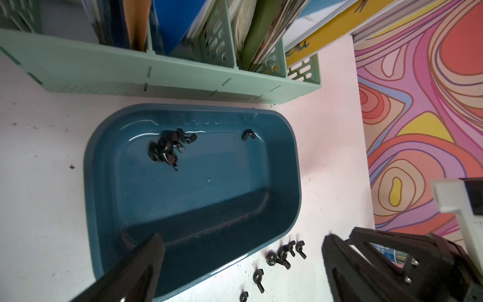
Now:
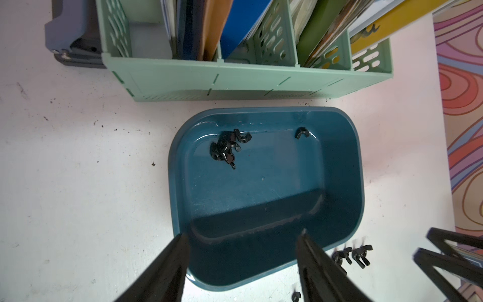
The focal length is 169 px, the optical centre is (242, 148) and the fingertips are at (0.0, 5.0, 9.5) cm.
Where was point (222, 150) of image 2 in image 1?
[161, 150]
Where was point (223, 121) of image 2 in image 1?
[163, 120]
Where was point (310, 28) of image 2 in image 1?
[251, 36]
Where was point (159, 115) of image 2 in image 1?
[82, 110]
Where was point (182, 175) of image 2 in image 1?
[111, 178]
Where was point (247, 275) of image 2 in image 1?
[186, 281]
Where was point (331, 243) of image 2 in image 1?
[271, 238]
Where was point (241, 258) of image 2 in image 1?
[182, 264]
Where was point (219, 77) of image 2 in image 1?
[153, 71]
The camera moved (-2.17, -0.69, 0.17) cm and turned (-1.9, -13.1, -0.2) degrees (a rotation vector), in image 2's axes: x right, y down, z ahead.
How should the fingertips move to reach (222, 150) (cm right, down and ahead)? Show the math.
In image 1: (161, 150)
Lens distortion: small
With the camera's turn undone = (161, 150) rotated by (1.9, 13.1, 0.2) degrees = (205, 144)
Shift in x = 205 - 222 = -17 px
Pixels from centre = 205 - 242 = -37 px
Depth = (focal length × move right - pixels from centre × move ahead) / shift = (169 × (-2.17) - (-37) × 0.17) / (-17) = (-366.73 - (-6.29)) / (-17) = -360.44 / (-17) = 21.2 cm
Right of the camera = (x - centre x) × depth / focal length = (222 - 242) × 21.2 / 169 = -2.5 cm
Down from the camera = (y - centre y) × depth / focal length = (150 - 148) × 21.2 / 169 = 0.3 cm
Offset = (right, down, depth) - fingertips = (-2.5, 0.3, 21.2) - (0.0, 5.0, 9.5) = (-2.5, -4.7, 11.7) cm
Between the fingers? no
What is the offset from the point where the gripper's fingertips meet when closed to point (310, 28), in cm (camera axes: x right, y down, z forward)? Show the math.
In image 1: (251, 36)
Lens distortion: small
With the camera's turn undone = (251, 36) rotated by (1.9, 13.1, 0.2) degrees = (292, 23)
Shift in x = 292 - 310 = -18 px
Pixels from centre = 292 - 242 = 50 px
Depth = (focal length × move right - pixels from centre × move ahead) / shift = (169 × (-2.17) - 50 × 0.17) / (-18) = (-366.73 - 8.5) / (-18) = -375.23 / (-18) = 20.8 cm
Right of the camera ≈ 8.5 cm
Down from the camera ≈ -13.8 cm
Offset = (right, down, depth) - fingertips = (8.5, -13.8, 20.8) - (0.0, 5.0, 9.5) = (8.5, -18.8, 11.3) cm
Between the fingers? no
